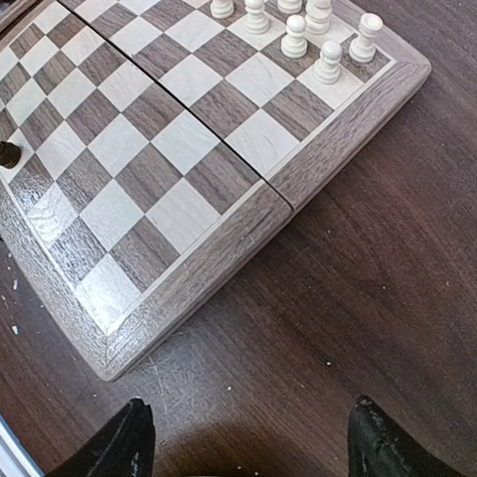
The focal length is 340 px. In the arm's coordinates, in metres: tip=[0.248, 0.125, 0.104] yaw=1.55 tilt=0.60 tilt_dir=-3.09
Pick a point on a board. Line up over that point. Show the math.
Board: at (164, 129)
Where the gripper would land: (256, 360)
Offset right in the picture ≈ -0.049 m
Offset up in the picture ≈ 0.132 m
Picture right, in the arm's axes = (cos(yaw), sin(yaw)) = (cos(1.55), sin(1.55)) = (0.021, 1.000)
Picture up, in the arm's axes = (-sin(yaw), cos(yaw)) = (-1.000, 0.021)
Move = offset right * picture right + offset up * picture up = -0.049 * (0.021, 1.000) + 0.132 * (-1.000, 0.021) = (-0.133, -0.046) m
New position = tip + move = (0.248, 0.125) + (-0.133, -0.046) = (0.115, 0.079) m
Length of the move = sqrt((-0.133)^2 + (-0.046)^2) = 0.141 m
Lined up to begin with (within 0.02 m)? 0.141 >= 0.02, so no
